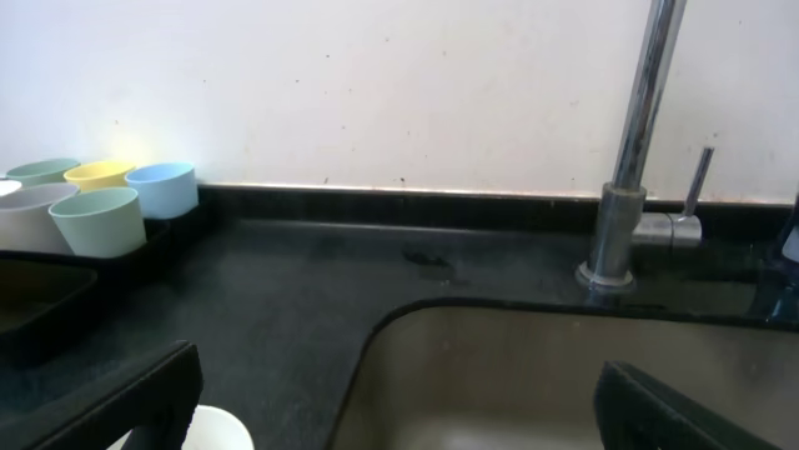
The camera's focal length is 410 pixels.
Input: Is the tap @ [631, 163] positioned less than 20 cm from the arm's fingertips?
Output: no
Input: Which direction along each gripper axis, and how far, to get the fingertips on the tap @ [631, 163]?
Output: right 20.1 cm, down 4.5 cm, forward 27.5 cm
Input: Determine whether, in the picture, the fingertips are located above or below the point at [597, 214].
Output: below
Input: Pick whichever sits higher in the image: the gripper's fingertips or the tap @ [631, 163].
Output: the tap @ [631, 163]
